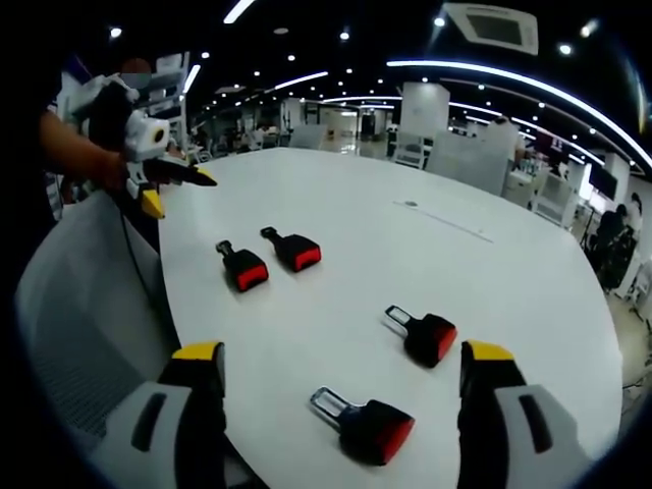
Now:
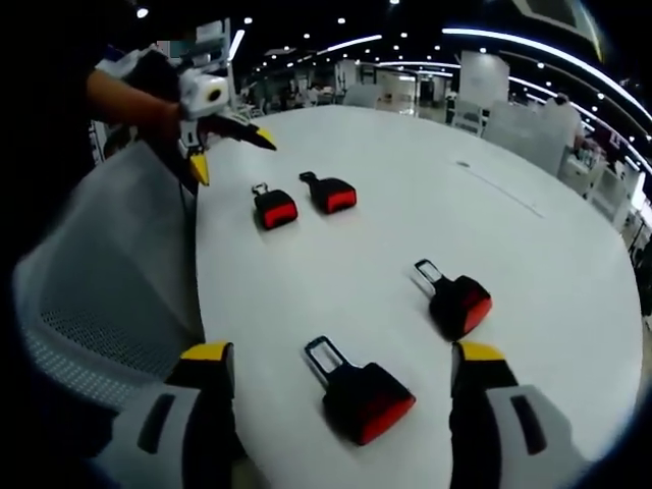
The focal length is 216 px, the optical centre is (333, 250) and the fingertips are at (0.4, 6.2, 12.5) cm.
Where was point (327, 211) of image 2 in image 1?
[295, 269]
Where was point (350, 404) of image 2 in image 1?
[365, 434]
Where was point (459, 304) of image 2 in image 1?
[430, 337]
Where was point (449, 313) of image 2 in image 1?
[422, 346]
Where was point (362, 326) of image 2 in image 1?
[351, 372]
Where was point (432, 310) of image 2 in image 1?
[407, 347]
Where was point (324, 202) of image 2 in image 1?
[291, 260]
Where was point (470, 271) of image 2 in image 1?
[433, 309]
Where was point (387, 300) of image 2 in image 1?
[367, 345]
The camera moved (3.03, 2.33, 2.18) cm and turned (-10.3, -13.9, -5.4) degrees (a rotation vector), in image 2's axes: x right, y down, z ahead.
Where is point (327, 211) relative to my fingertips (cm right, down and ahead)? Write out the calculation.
Match in image 1: (295, 269)
Lens distortion: small
Corrected for the turn = (295, 269) rotated by (10.3, 13.9, 5.4) degrees = (348, 229)
Shift in x = 348 − 327 = 21 px
Pixels from centre = 348 − 333 = 15 px
Depth = (focal length × move right − pixels from centre × move ahead) ÷ shift = (216 × 3.03 − 15 × 2.18) ÷ 21 = (654.48 − 32.7) ÷ 21 = 621.78 ÷ 21 = 29.6 cm
Right of the camera = (x − centre x) × depth ÷ focal length = (327 − 333) × 29.6 ÷ 216 = -0.8 cm
Down from the camera = (y − centre y) × depth ÷ focal length = (211 − 250) × 29.6 ÷ 216 = -5.3 cm
From the fingertips = (right, down, depth) − fingertips = (-0.8, -5.3, 29.6) − (0.4, 6.2, 12.5) = (-1.2, -11.5, 17.1) cm
Between the fingers? no
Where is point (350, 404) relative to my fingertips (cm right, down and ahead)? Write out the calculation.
Match in image 1: (365, 434)
Lens distortion: significant, but it mostly cancels in the depth
Corrected for the turn = (365, 434) rotated by (10.3, 13.9, 5.4) degrees = (399, 387)
Shift in x = 399 − 350 = 49 px
Pixels from centre = 399 − 333 = 66 px
Depth = (focal length × move right − pixels from centre × move ahead) ÷ shift = (216 × 3.03 − 66 × 2.18) ÷ 49 = (654.48 − 143.88) ÷ 49 = 510.6 ÷ 49 = 10.4 cm
Right of the camera ≈ 1.0 cm
Down from the camera ≈ 9.2 cm
From the fingertips = (right, down, depth) − fingertips = (1.0, 9.2, 10.4) − (0.4, 6.2, 12.5) = (0.6, 3.0, -2.1) cm
Between the fingers? no
